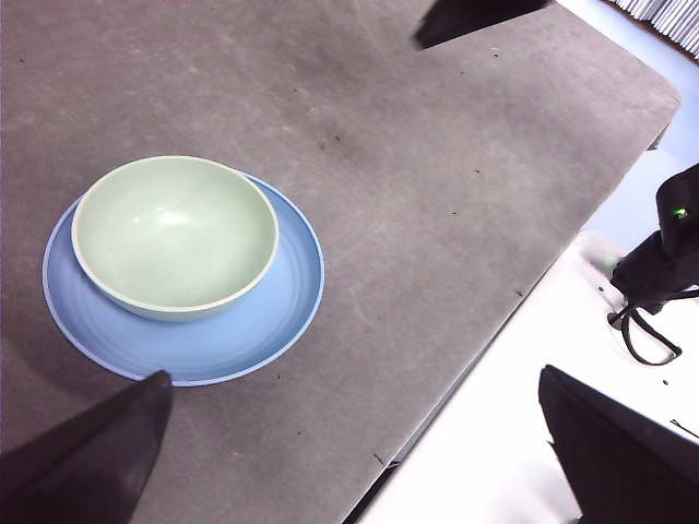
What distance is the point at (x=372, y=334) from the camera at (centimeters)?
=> Approximately 41.5 centimeters.
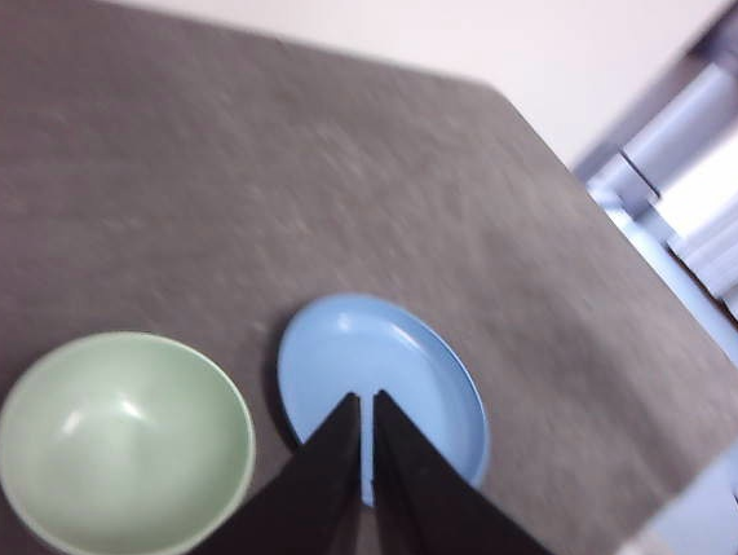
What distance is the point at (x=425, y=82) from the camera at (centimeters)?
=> Approximately 104.8 centimeters.
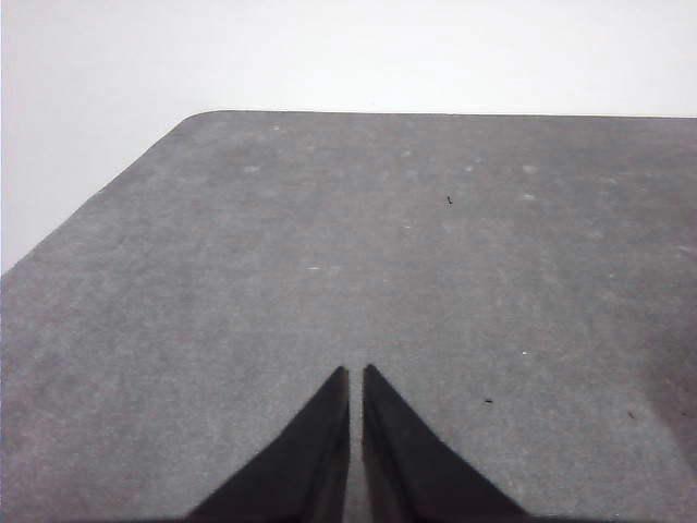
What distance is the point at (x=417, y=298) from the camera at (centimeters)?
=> Approximately 34.7 centimeters.
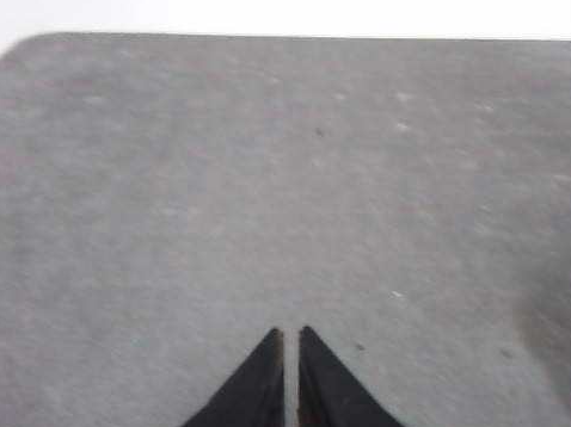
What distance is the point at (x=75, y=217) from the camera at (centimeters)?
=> Approximately 36.6 centimeters.
